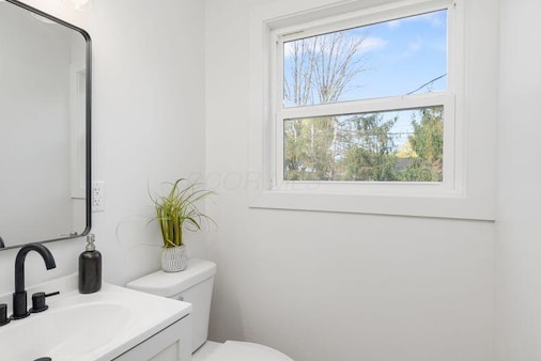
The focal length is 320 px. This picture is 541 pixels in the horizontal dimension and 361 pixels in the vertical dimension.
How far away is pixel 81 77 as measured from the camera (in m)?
1.17

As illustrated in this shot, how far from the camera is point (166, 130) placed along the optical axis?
5.17 ft

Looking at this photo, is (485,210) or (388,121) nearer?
(485,210)

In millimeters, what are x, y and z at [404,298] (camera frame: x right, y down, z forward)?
(592, 525, 1458)

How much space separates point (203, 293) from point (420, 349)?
1001 mm

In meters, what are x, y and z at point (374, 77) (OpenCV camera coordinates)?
(0.52, -0.52, 1.63)

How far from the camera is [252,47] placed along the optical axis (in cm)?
172

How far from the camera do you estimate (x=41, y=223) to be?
3.50ft

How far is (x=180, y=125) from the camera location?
1.67 meters

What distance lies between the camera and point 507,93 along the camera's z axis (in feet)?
3.79

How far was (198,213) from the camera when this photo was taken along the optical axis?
179 cm

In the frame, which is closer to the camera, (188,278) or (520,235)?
(520,235)

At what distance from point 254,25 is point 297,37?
0.24 meters

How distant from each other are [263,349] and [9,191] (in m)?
1.19

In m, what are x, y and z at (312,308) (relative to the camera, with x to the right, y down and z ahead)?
(0.21, 0.64, 1.62)

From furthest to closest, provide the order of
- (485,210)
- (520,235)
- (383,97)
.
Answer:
1. (383,97)
2. (485,210)
3. (520,235)

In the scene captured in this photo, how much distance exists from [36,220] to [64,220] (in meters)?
0.09

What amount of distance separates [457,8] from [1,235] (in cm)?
196

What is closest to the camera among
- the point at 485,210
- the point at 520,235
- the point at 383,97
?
the point at 520,235

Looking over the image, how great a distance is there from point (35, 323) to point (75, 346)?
141 millimetres

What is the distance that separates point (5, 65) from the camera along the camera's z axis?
97 centimetres

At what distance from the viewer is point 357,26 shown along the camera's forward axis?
1.64 metres

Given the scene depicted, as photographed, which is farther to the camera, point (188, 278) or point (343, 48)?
point (343, 48)
